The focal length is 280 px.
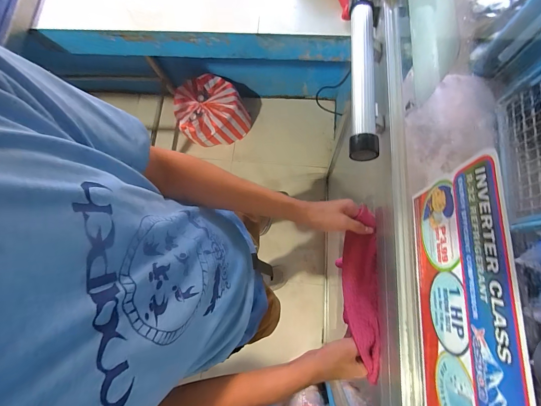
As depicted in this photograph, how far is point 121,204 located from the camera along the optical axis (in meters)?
0.249

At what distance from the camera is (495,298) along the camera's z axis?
188 mm

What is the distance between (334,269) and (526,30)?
5.320 feet

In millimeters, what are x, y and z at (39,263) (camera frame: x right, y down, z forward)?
(-143, 37, 183)

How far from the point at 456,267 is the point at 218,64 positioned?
4.699ft

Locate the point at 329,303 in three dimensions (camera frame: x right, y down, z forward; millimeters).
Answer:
(290, 482, 1324)

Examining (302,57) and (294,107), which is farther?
(294,107)

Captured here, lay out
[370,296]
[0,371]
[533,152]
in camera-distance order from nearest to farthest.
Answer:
[0,371] < [370,296] < [533,152]

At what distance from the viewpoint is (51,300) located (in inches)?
7.25

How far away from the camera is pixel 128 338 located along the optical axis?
0.764ft

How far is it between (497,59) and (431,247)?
1.929 m

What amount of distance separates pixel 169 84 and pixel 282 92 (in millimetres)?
619

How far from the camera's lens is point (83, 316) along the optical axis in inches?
7.91

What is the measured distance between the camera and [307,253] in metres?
1.417

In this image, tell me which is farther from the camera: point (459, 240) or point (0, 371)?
point (459, 240)

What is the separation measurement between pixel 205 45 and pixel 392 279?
707 mm

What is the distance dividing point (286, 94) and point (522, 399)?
158.5 cm

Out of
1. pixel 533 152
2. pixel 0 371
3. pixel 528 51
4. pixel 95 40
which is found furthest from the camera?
pixel 528 51

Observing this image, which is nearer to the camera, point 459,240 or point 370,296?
point 459,240

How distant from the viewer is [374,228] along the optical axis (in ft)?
1.524

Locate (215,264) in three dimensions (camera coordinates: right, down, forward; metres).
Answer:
(-0.072, 0.082, 0.377)

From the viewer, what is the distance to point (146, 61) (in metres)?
1.406

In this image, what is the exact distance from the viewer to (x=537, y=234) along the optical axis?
1.148 metres
